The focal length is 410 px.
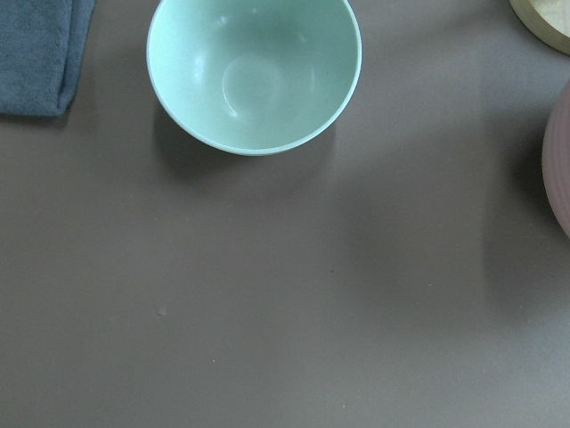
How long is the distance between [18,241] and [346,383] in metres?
0.256

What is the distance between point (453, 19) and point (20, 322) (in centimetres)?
39.4

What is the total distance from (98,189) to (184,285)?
0.312 feet

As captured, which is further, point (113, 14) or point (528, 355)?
point (113, 14)

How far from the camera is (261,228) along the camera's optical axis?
30.1 cm

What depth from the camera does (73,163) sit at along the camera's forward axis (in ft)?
0.994

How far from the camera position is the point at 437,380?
0.959 feet

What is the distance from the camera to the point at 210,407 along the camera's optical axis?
0.286 metres

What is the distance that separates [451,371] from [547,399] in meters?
0.071

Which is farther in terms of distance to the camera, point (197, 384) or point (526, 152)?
point (526, 152)

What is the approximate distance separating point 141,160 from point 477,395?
296 millimetres

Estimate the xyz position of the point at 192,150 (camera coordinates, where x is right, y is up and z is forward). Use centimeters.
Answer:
(-6.9, 4.6, 30.6)

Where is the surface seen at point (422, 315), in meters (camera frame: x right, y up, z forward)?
(0.098, -0.074, 0.297)

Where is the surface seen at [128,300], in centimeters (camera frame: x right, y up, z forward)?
(-11.2, -6.3, 29.3)

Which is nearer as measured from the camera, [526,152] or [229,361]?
[229,361]

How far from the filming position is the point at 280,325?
0.964ft

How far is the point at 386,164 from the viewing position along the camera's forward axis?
0.309 meters

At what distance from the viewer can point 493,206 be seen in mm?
307

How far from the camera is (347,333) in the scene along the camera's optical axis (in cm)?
29.4

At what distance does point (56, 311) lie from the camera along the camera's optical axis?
29.1 cm

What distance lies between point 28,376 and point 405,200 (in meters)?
0.296
